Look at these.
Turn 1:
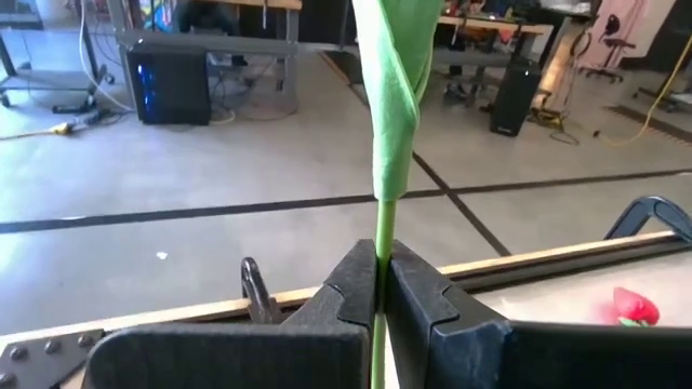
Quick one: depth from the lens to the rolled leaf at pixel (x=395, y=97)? about 7 centimeters
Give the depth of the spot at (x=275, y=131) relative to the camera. about 263 centimeters
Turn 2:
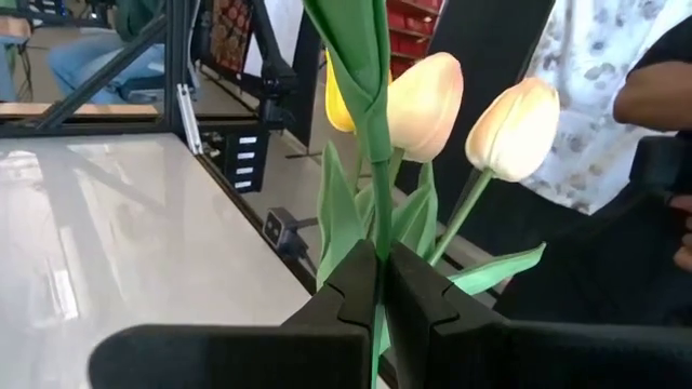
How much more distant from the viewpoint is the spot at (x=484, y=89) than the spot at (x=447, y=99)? about 193 centimeters
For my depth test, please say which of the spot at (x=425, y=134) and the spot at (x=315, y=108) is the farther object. the spot at (x=315, y=108)
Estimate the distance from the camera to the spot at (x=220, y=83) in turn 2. about 397 centimeters
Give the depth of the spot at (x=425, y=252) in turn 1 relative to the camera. about 176 centimeters
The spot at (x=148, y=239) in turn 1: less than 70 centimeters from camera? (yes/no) no
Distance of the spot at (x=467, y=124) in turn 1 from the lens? about 331 centimeters
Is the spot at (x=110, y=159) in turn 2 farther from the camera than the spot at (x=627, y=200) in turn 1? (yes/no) no
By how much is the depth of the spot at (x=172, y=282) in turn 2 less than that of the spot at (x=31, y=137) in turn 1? 170 centimeters
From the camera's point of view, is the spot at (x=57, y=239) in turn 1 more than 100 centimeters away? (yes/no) yes
